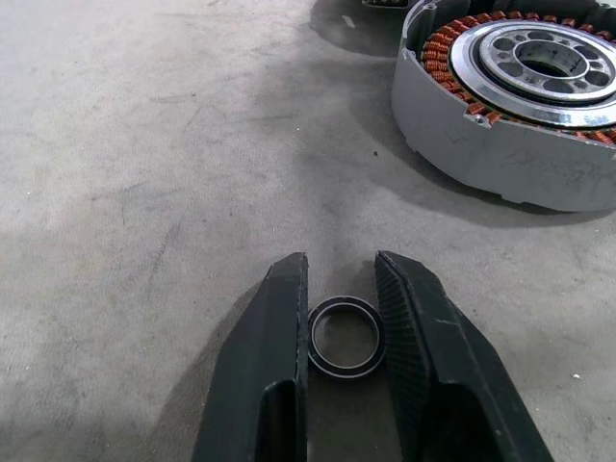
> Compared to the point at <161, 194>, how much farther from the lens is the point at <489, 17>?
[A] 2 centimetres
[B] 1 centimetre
A
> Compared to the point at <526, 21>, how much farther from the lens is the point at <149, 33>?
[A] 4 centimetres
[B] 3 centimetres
A
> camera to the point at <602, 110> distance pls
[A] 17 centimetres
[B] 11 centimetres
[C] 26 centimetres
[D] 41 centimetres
B
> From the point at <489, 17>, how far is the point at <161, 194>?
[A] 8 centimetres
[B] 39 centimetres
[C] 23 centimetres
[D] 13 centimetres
D
